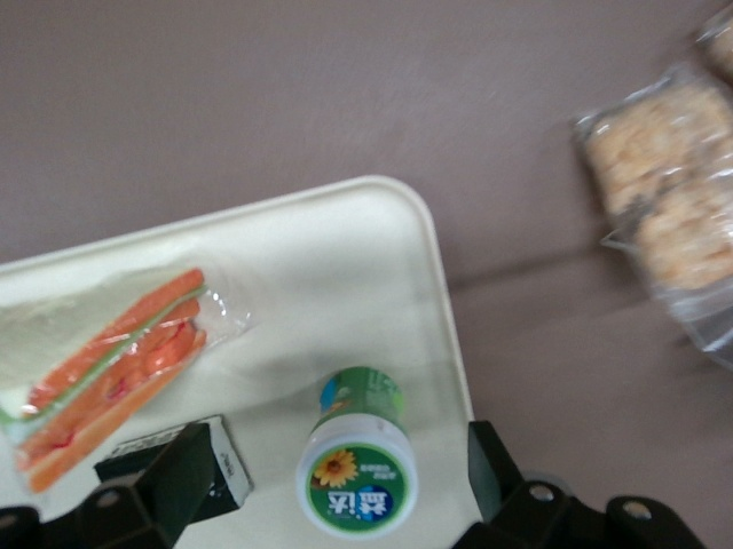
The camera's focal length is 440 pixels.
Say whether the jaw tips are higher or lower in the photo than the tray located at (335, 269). In the photo, the jaw tips appear lower than the tray located at (335, 269).
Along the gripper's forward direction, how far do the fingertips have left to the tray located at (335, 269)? Something like 0.11 m.
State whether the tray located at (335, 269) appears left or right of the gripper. From what I can see, left.
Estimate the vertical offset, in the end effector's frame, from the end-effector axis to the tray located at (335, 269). You'd move 0.04 m up.
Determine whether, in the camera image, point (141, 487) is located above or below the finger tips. In the camera image, point (141, 487) is below the finger tips.
